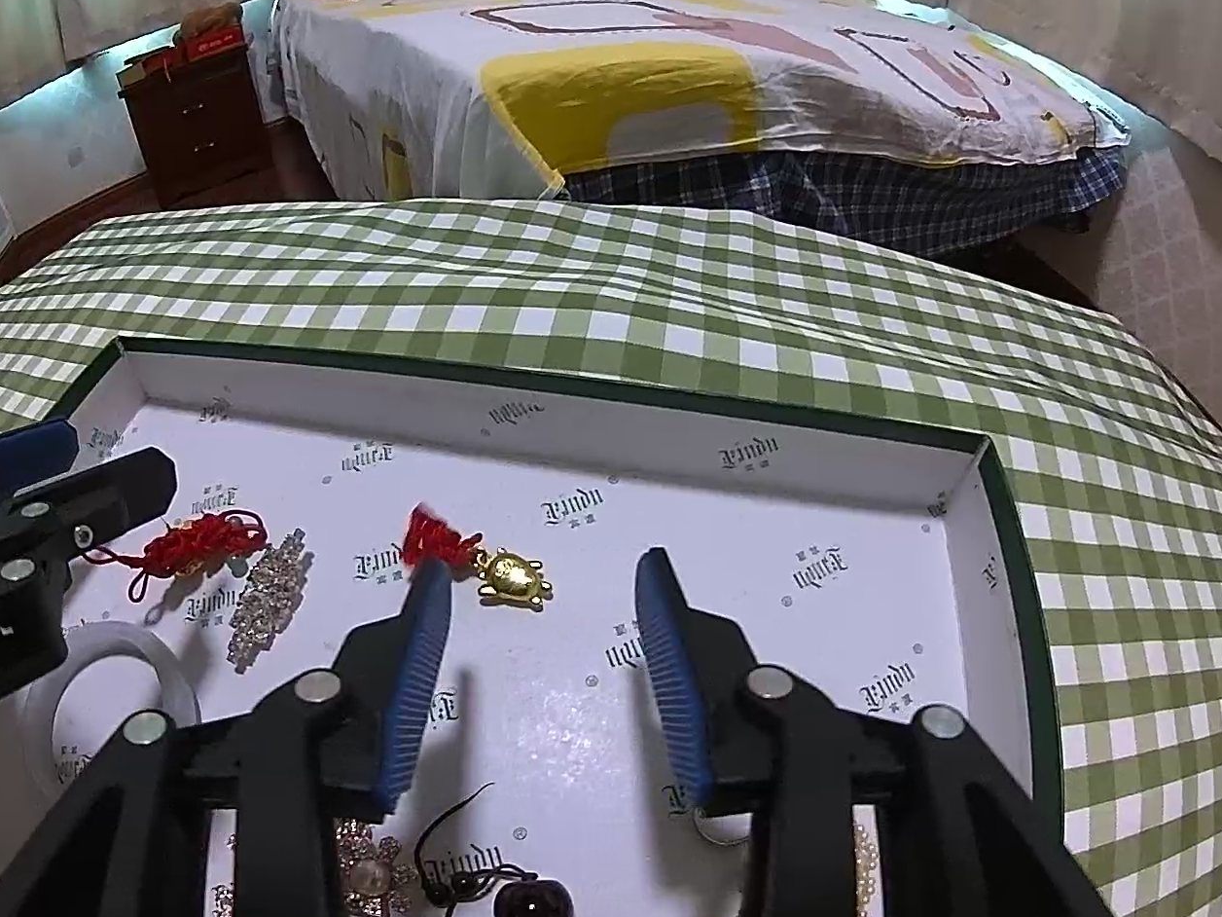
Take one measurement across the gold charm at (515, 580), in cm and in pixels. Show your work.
Real size: about 2.0 cm
Opposite edges: (477, 575), (550, 585)
Size in pixels = sqrt((550 - 477)^2 + (585 - 575)^2) = 74 px
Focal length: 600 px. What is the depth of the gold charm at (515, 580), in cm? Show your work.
Depth = focal length * real size / size in pixels = 600 * 2.0 / 74 = 16.2 cm
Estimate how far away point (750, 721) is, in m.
0.073
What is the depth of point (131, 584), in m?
0.154
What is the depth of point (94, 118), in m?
1.562
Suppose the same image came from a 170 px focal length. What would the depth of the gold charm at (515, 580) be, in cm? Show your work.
Depth = focal length * real size / size in pixels = 170 * 2.0 / 74 = 4.6 cm
